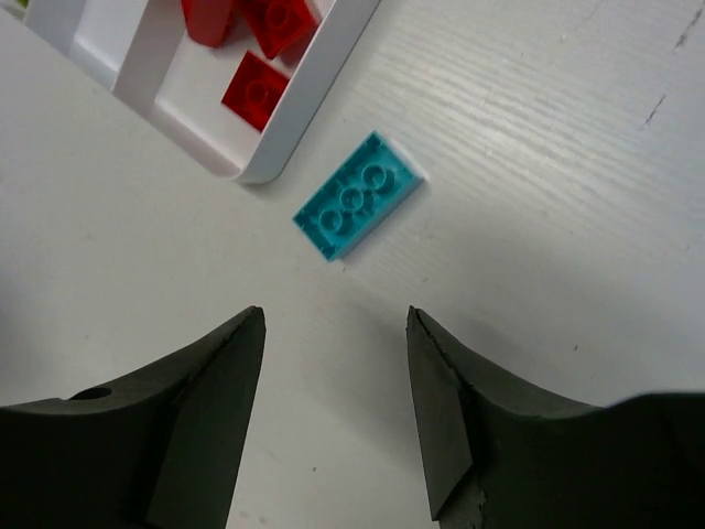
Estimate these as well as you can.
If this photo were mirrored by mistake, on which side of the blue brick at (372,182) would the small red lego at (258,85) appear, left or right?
Right

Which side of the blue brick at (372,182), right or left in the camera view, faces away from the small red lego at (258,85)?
Right

